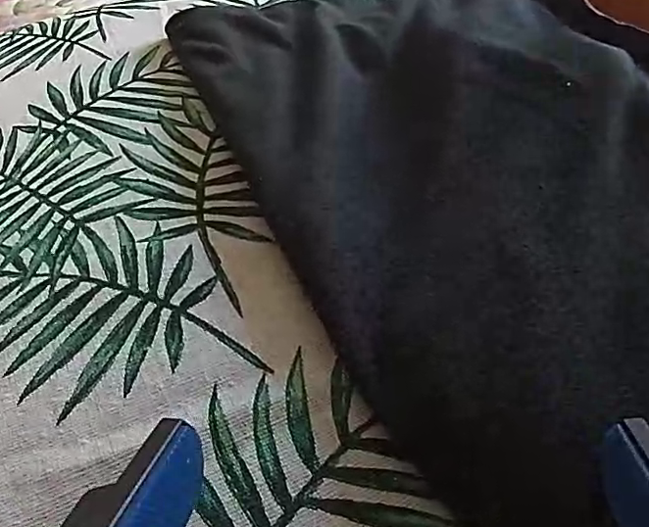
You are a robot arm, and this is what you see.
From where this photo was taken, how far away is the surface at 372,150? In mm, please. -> 220 mm
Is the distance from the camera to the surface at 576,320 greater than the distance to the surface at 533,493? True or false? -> True
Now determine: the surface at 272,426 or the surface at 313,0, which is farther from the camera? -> The surface at 313,0
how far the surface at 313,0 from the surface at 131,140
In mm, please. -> 138 mm
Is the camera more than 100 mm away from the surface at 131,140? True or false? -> True
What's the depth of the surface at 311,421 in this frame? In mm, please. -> 155 mm
